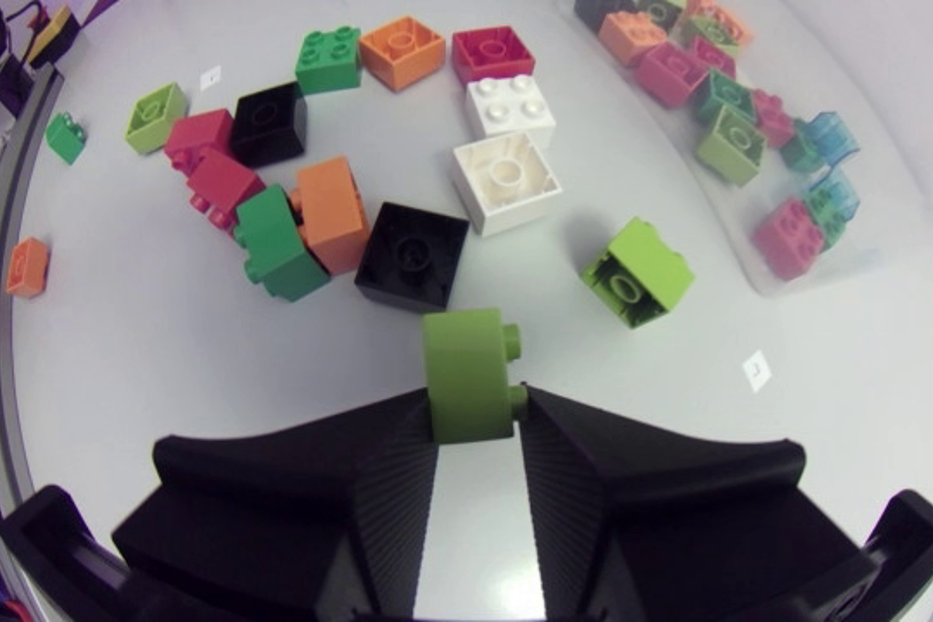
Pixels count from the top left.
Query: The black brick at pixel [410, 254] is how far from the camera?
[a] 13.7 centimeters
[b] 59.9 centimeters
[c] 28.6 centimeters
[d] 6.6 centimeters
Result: a
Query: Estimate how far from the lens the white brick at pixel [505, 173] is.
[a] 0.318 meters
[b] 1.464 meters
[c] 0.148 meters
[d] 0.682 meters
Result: c
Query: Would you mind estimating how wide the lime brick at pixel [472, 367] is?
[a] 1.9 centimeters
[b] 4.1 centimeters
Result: a
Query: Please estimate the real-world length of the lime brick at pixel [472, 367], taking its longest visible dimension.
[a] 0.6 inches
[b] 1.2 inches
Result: b
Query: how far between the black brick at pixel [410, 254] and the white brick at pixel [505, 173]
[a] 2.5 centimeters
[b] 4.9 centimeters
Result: b
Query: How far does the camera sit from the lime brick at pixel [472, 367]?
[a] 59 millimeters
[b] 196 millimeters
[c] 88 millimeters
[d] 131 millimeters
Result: c
